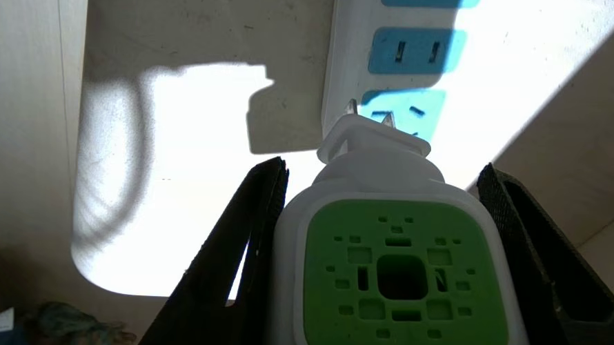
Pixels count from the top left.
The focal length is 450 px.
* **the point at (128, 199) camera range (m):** 0.236
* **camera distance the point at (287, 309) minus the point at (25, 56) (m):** -0.889
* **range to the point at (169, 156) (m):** 0.218
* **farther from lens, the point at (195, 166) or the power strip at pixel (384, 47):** point at (195, 166)
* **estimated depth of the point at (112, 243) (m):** 0.262
